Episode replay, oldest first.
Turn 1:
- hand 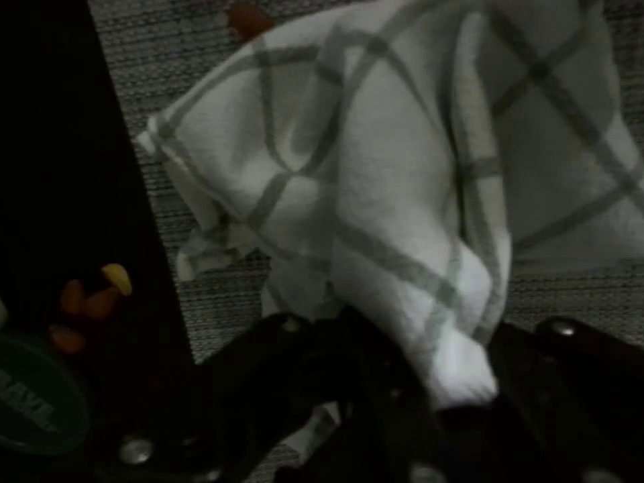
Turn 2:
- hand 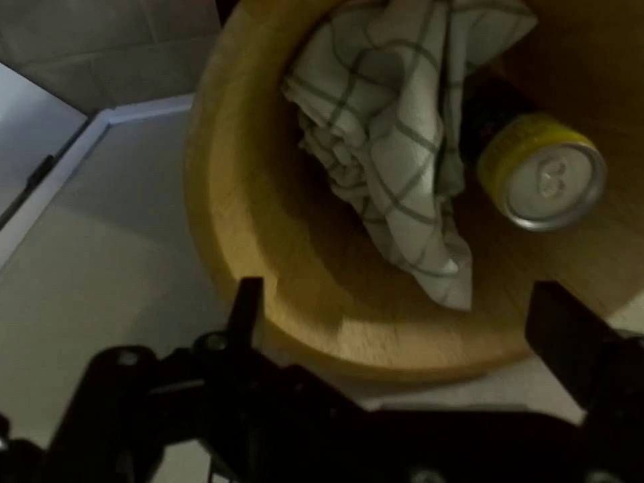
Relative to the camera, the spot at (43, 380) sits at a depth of 17.7 in.
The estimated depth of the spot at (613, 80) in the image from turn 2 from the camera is 12.3 in.
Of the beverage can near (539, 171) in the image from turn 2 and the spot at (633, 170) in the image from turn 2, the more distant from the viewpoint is the spot at (633, 170) in the image from turn 2.
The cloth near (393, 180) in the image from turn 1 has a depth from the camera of 4.4 in.
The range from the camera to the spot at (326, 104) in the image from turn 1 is 5.5 in.
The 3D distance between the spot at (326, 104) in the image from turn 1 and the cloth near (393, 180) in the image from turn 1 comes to 1.6 in.
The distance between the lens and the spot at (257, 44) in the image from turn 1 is 5.5 in.
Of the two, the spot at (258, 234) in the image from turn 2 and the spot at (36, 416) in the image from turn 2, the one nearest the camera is the spot at (258, 234) in the image from turn 2.
